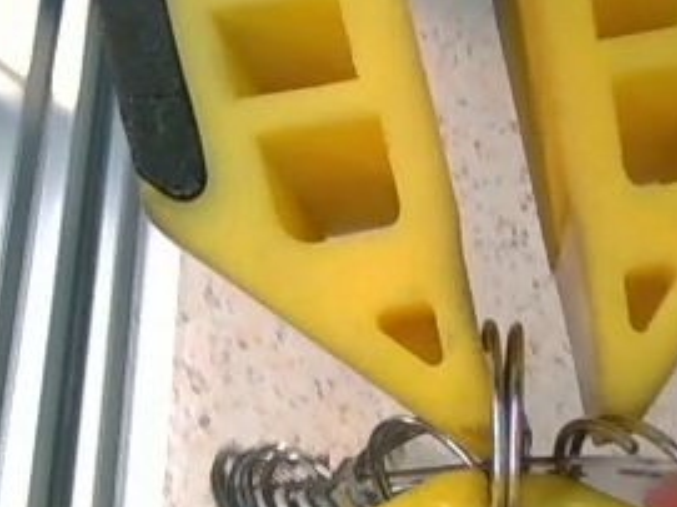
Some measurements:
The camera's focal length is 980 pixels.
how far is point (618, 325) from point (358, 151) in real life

28 mm.

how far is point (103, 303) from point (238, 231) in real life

246 mm.

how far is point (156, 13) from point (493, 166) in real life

241 mm.

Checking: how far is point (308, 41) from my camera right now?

89 mm.

